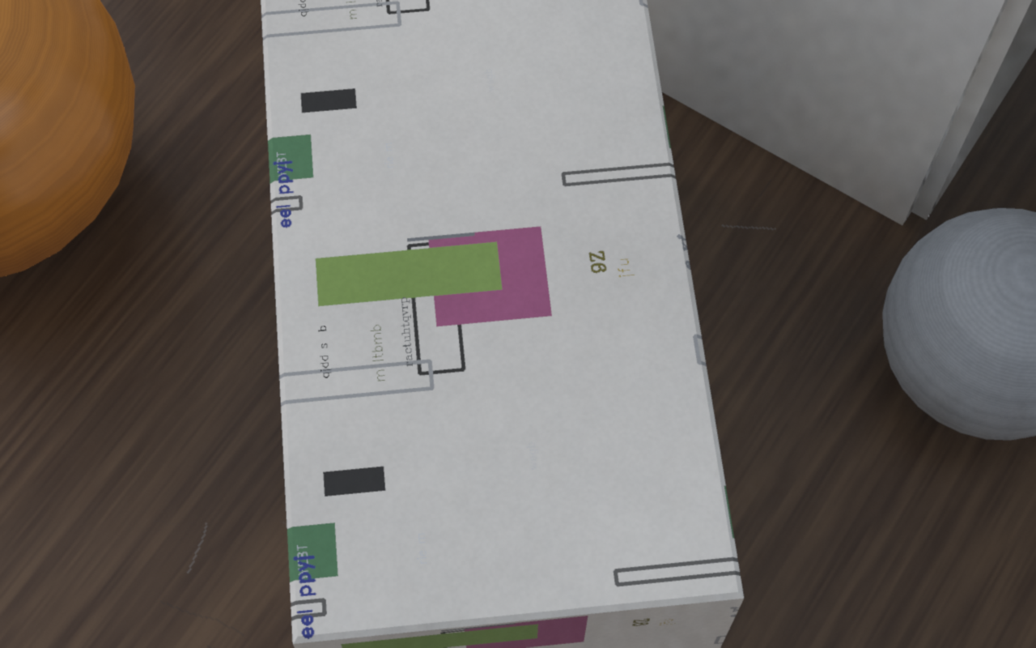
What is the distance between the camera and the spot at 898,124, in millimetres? It's roughly 318 mm from the lens.
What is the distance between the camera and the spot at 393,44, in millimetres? It's roughly 279 mm from the lens.
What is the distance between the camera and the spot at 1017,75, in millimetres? It's roughly 359 mm from the lens.
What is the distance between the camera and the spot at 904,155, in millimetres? It's roughly 325 mm from the lens.
